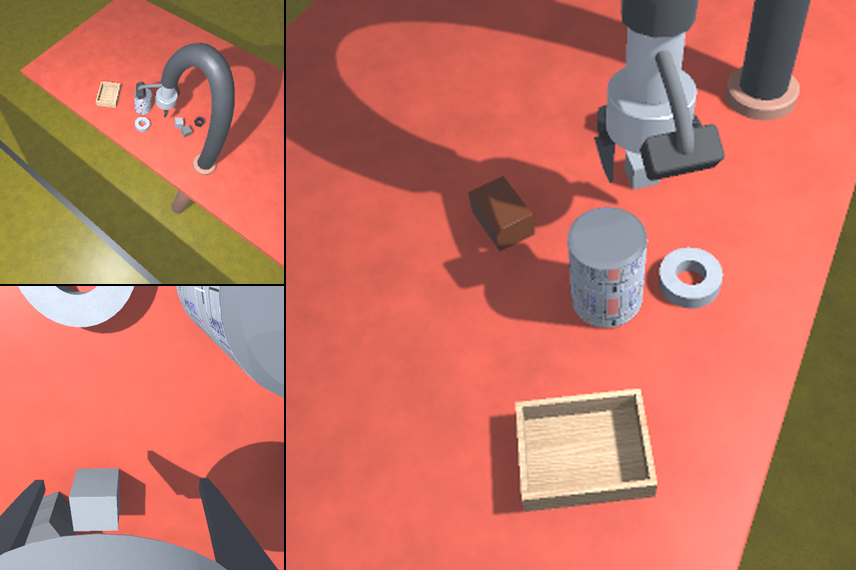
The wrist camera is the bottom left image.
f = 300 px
The distance between the camera and the cube at column 95, row 499 comes out to 21.0 cm.
The camera is separated from the surface at column 122, row 355 by 19.5 cm.
The actual distance between the cube at column 95, row 499 and the surface at column 181, row 361 is close to 11.1 cm.
